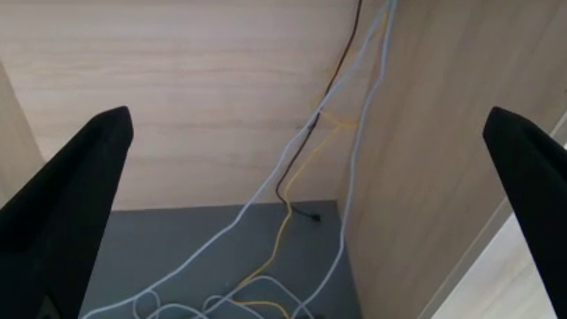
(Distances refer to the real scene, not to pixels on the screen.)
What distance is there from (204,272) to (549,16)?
94.2cm

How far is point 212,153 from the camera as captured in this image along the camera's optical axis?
1.125 m

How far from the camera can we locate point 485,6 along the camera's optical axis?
22.78 inches

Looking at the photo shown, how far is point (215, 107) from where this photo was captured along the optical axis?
101.8cm

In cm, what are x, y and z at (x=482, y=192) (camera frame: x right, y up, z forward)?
(26.4, -4.5, 61.0)

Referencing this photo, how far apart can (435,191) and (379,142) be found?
23.9 cm

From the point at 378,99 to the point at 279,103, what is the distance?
0.219m

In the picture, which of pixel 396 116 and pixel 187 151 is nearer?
pixel 396 116

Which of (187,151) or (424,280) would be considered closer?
(424,280)

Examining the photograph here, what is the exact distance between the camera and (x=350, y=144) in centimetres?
114.3

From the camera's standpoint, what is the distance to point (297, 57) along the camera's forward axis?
940 mm

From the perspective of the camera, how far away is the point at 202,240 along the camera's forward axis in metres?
1.214

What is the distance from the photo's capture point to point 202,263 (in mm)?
1178

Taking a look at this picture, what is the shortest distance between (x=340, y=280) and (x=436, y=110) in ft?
1.990

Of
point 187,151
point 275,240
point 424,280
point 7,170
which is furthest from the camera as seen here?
point 275,240

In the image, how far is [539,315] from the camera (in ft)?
2.724

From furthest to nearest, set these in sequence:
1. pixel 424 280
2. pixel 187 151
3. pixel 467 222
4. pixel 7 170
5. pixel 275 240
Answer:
pixel 275 240, pixel 187 151, pixel 7 170, pixel 424 280, pixel 467 222

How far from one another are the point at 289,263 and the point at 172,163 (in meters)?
0.389

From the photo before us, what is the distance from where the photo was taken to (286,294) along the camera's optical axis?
1.142 m

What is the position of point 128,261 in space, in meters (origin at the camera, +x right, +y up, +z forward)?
(-0.384, -0.258, 1.173)

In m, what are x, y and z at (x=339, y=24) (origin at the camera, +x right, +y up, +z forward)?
(0.112, 0.261, 0.889)

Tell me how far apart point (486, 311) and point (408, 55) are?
1.478ft

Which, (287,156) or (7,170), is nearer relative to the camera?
(7,170)
